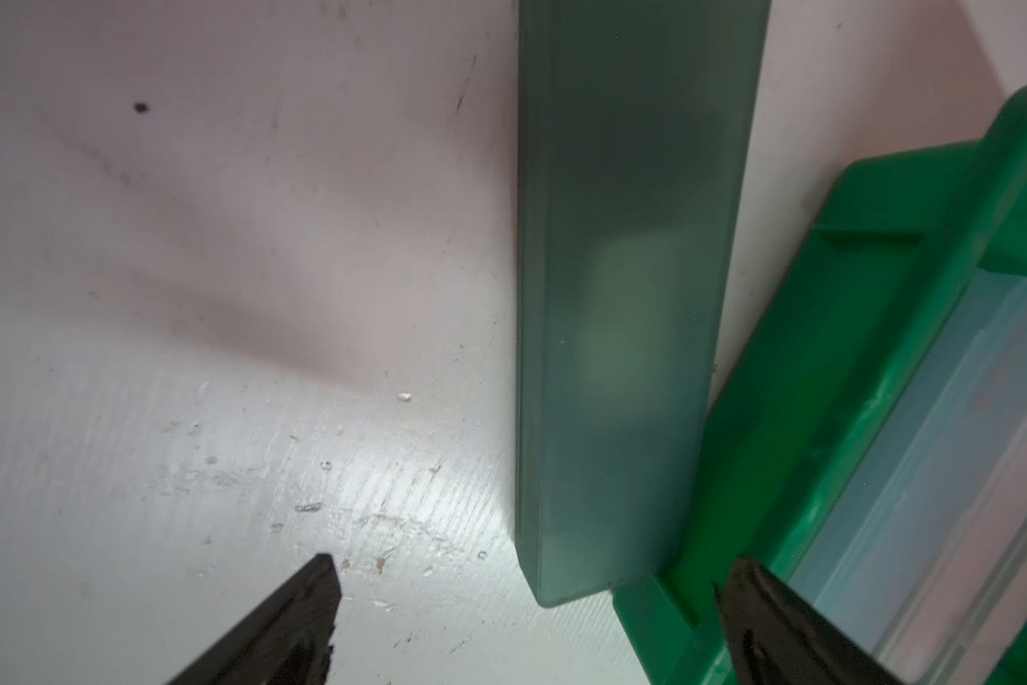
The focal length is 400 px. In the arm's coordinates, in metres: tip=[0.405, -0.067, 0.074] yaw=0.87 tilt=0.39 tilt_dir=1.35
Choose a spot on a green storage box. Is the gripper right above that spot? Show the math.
Green storage box: pixel (994, 202)
Where the gripper would land: (473, 447)
Error right in the picture ≈ 0.142 m
Error up in the picture ≈ 0.081 m
Picture right, in the arm's axes = (cos(yaw), sin(yaw)) = (cos(0.87), sin(0.87)) = (0.645, 0.764)
Picture up, in the arm's axes = (-sin(yaw), cos(yaw)) = (-0.764, 0.645)
Move = error right × picture right + error up × picture up = 0.142 × (0.645, 0.764) + 0.081 × (-0.764, 0.645) = (0.030, 0.161) m
New position = tip + move = (0.405, -0.067) + (0.030, 0.161) = (0.435, 0.094) m
Length of the move = √(0.030² + 0.161²) = 0.164 m
Lined up (within 0.02 m)? 0.164 ≥ 0.02, so no
